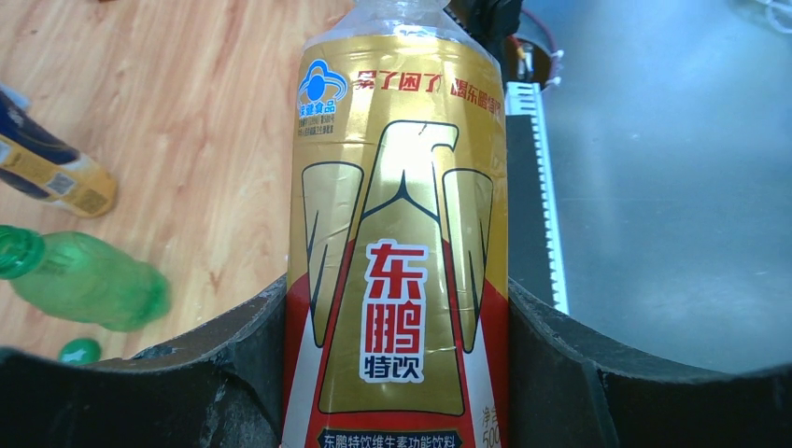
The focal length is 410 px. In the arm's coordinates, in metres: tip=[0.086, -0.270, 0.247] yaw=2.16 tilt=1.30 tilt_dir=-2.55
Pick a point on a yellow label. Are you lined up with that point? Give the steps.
Yellow label: at (400, 173)
Where the gripper would land if lowered vertically: (399, 274)
Gap right in the picture ≈ 0.000 m
Gap up in the picture ≈ 0.005 m
Picture right, in the arm's axes = (cos(yaw), sin(yaw)) = (cos(2.16), sin(2.16)) = (-0.556, 0.831)
Picture up, in the arm's axes = (-sin(yaw), cos(yaw)) = (-0.831, -0.556)
Move = gap right × picture right + gap up × picture up = 0.000 × (-0.556, 0.831) + 0.005 × (-0.831, -0.556) = (-0.004, -0.003) m
Target = tip + move = (0.086, -0.270) + (-0.004, -0.003) = (0.082, -0.273) m
Length of the move = √((-0.004)² + (-0.003)²) = 0.005 m
Lined up (within 0.02 m)? 0.005 < 0.02, so yes
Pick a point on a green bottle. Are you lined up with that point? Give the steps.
Green bottle: at (80, 280)
Where the gripper would land if lowered vertically: (399, 274)
Gap right in the picture ≈ -0.214 m
Gap up in the picture ≈ 0.030 m
Picture right, in the arm's axes = (cos(yaw), sin(yaw)) = (cos(2.16), sin(2.16)) = (-0.556, 0.831)
Picture up, in the arm's axes = (-sin(yaw), cos(yaw)) = (-0.831, -0.556)
Move = gap right × picture right + gap up × picture up = -0.214 × (-0.556, 0.831) + 0.030 × (-0.831, -0.556) = (0.094, -0.195) m
Target = tip + move = (0.086, -0.270) + (0.094, -0.195) = (0.180, -0.465) m
Length of the move = √(0.094² + (-0.195)²) = 0.216 m
Lined up (within 0.02 m)? 0.216 ≥ 0.02, so no
